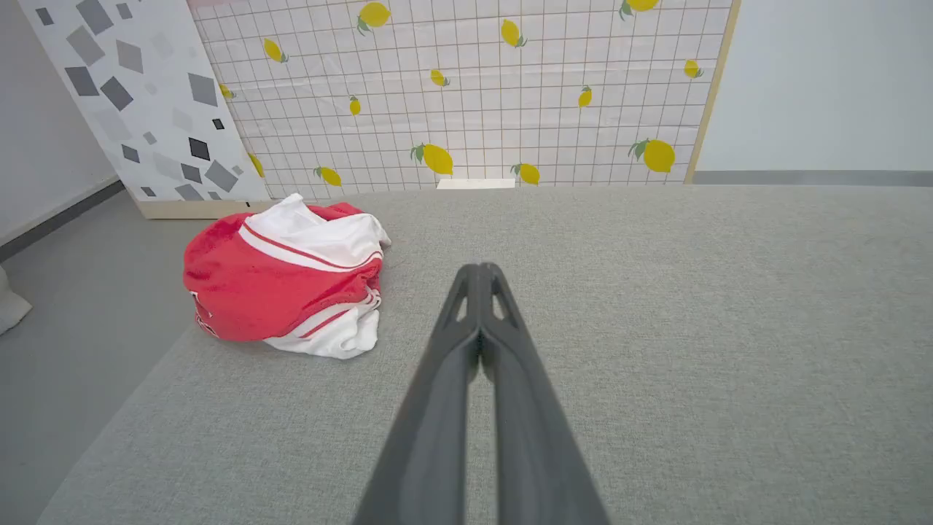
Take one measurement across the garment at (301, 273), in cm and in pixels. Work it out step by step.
Real size ~ 18.3 cm
Edge pixels: (184, 256), (378, 285)
Size in pixels = sqrt((378 - 184)**2 + (285 - 256)**2) = 196 px
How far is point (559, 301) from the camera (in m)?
0.294
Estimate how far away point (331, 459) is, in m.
0.217
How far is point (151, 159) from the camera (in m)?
1.093
